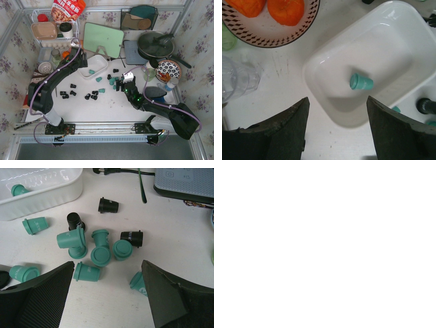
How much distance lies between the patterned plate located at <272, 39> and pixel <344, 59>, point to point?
Just about 162 mm.
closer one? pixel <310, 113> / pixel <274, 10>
pixel <274, 10>
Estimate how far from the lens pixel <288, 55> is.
Estimated at 293 mm.
